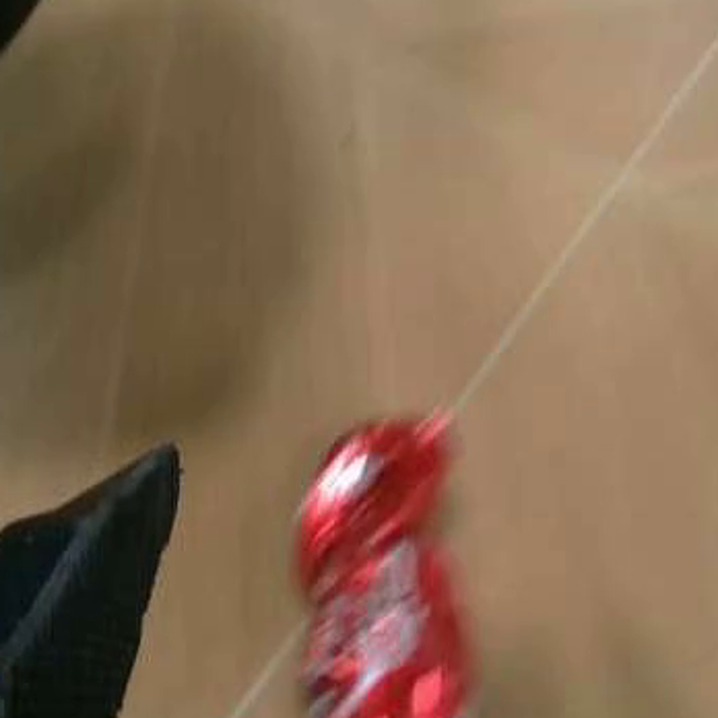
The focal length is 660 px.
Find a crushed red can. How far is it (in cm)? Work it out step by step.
Pixel: (388, 677)
Opposite edges: (309, 600), (452, 594)
Apparent size = √((452 − 309)² + (600 − 594)²) = 143 px
Actual size ≈ 5.3 cm
Distance = focal length × actual size ÷ apparent size = 660 × 5.3 ÷ 143 = 24.5 cm
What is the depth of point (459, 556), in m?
0.291
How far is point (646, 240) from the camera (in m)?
0.364
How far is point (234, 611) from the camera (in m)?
0.288
